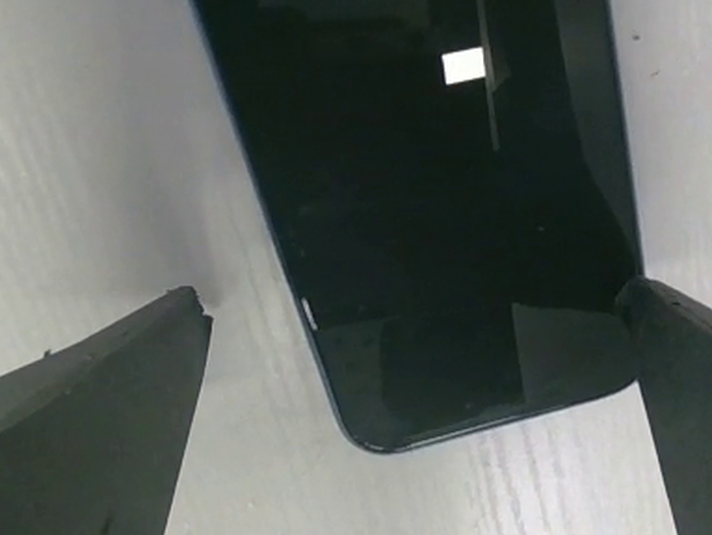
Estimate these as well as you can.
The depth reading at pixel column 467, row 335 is 15.8 cm.
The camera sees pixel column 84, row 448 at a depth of 10.2 cm.
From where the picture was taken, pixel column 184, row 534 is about 19.2 cm away.
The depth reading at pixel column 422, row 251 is 14.9 cm.
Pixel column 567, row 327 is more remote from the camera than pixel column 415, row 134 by 2.1 cm.
